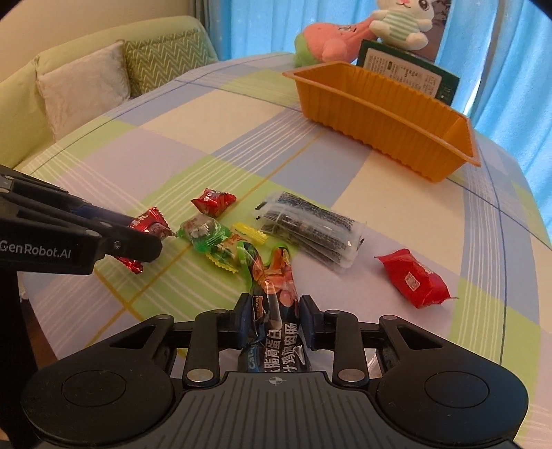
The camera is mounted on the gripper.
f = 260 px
distance camera to the checked tablecloth located at (173, 145) (meters) = 0.28
distance camera to the orange tray located at (380, 114) (meters) = 0.26
distance camera to the surface at (149, 230) (meters) = 0.17
distance camera to the surface at (282, 148) (meters) = 0.29
distance camera to the surface at (274, 327) (meters) = 0.12
distance camera to the surface at (464, 89) (meters) = 0.48
